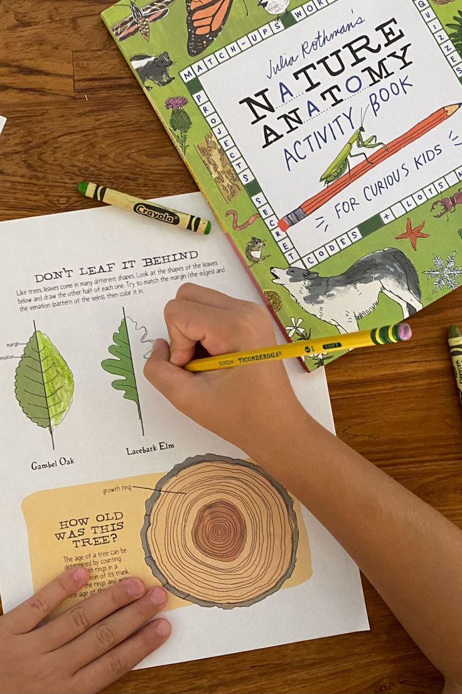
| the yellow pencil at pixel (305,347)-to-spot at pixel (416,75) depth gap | 11.8 cm |
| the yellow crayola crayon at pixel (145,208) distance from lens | 64.8 cm |
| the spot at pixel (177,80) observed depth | 65.4 cm |
